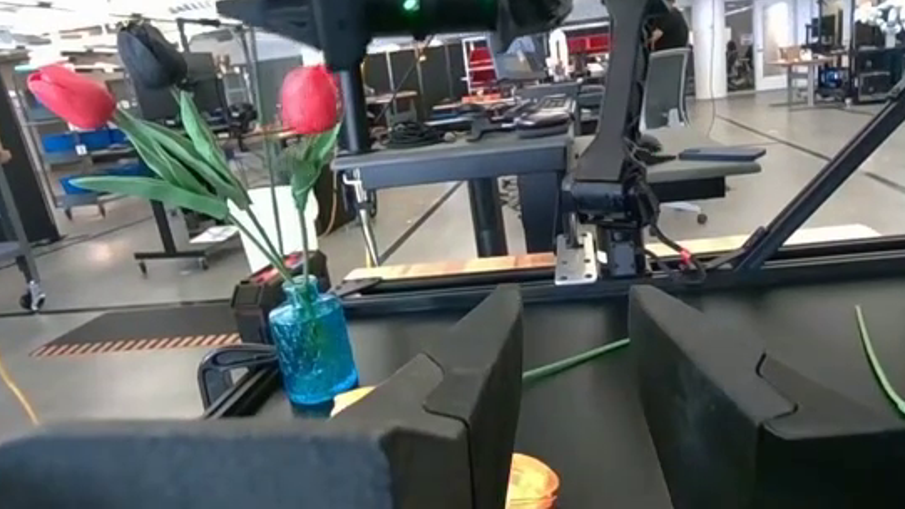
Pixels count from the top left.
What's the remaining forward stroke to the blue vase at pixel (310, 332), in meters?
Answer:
0.308 meters from the fingertips.
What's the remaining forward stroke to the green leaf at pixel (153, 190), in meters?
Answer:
0.284 meters from the fingertips.
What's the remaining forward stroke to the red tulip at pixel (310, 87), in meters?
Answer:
0.269 meters from the fingertips.
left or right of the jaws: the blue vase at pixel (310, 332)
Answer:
Easy: left.
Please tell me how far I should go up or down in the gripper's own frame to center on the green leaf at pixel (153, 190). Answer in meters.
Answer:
You'd move 0.065 meters down.
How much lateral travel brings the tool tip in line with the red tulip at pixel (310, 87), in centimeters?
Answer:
15.6 centimeters to the left, approximately.
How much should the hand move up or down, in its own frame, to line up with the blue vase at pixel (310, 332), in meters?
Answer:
Shift 0.202 meters down.
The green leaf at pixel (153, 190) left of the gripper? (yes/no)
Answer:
yes
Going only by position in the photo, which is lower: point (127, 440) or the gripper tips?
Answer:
In the photo, point (127, 440) appears lower than the gripper tips.
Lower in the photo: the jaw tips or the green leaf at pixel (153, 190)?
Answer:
The jaw tips are lower in the photo.
